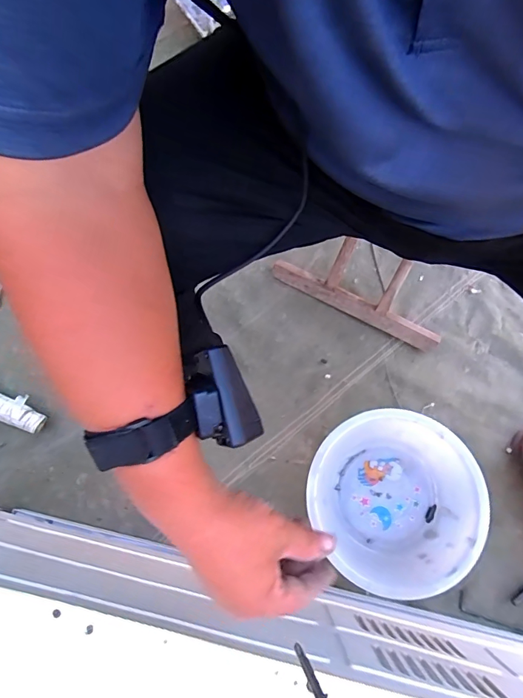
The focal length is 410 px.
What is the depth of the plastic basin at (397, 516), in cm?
62.2
